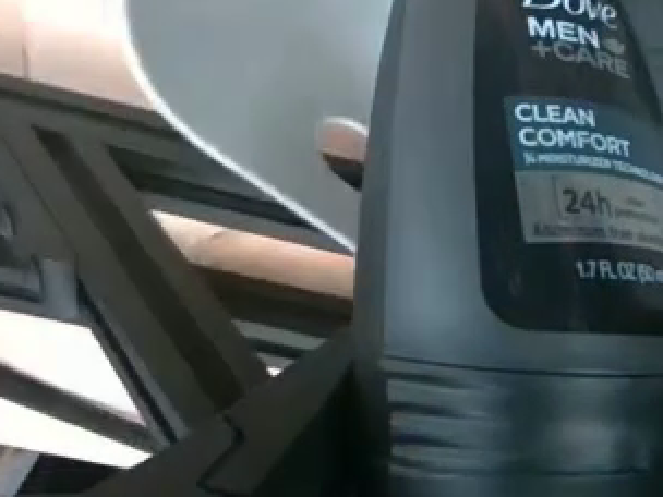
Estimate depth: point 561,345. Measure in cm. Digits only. 7.2
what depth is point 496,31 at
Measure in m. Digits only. 0.084
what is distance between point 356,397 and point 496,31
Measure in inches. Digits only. 1.9
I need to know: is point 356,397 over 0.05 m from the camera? Yep
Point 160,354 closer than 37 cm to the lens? Yep
